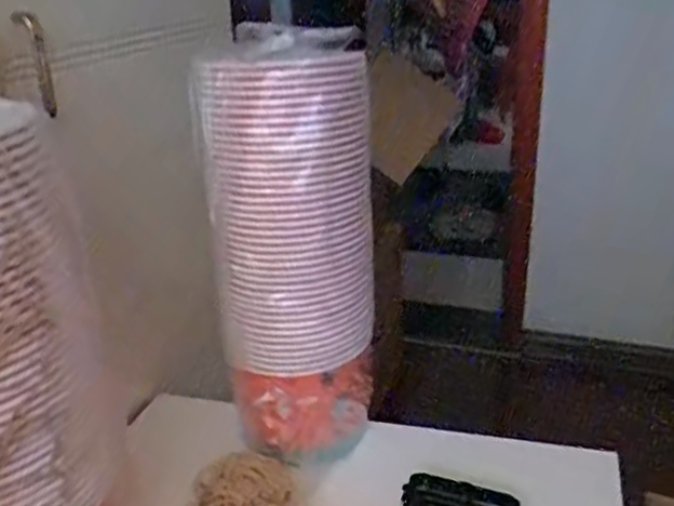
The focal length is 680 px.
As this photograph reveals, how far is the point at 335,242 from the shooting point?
0.667 meters

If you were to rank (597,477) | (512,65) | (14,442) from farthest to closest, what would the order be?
(597,477) → (14,442) → (512,65)

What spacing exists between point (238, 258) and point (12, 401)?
265 millimetres

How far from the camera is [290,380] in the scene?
70.4 centimetres

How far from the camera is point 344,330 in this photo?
707mm

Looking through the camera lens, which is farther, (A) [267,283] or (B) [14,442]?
(A) [267,283]

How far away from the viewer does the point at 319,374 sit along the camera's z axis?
703 mm

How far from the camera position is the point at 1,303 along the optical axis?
1.402 feet

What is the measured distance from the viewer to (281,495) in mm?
670

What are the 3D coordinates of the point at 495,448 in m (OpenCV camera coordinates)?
(0.187, 0.230, 0.801)

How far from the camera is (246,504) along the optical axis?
2.156 ft

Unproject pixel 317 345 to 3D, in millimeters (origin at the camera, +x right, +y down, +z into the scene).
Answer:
(-21, 96, 702)

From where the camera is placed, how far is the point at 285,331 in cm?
69.5

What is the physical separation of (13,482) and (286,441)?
30.5 cm

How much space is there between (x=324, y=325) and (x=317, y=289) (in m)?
0.042

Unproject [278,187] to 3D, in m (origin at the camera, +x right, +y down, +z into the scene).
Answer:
(-0.055, -0.061, 0.638)

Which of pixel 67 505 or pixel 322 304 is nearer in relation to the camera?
pixel 67 505

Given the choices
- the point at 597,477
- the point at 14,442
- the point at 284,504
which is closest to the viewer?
the point at 14,442

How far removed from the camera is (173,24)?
664 mm

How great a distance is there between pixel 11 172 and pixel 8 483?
0.711 ft

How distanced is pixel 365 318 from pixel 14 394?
0.364 m

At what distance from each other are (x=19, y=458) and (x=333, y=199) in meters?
0.344

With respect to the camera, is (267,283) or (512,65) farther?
(267,283)
